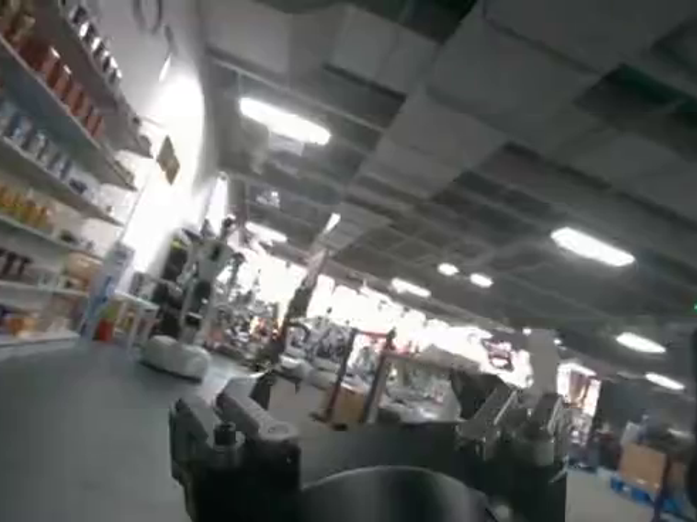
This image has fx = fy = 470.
Prompt: Range to pixel (348, 90)?
Response: About 19.7 feet.

Prompt: If you measured from the camera, would pixel (10, 60) or pixel (567, 192) be closer?
Response: Pixel (10, 60).

Prompt: Compared with pixel (30, 108), is pixel (290, 366) closer to the camera? Answer yes or no.
Response: No.

Prompt: What's the distance between pixel (567, 192) and pixel (3, 125)?
Response: About 18.0 feet.

Prompt: Is pixel (300, 87) or is pixel (3, 125) the farther one from the camera?
Response: Pixel (300, 87).

Prompt: Kindly provide the distance between pixel (290, 366) and pixel (10, 60).
Response: About 19.6 feet.

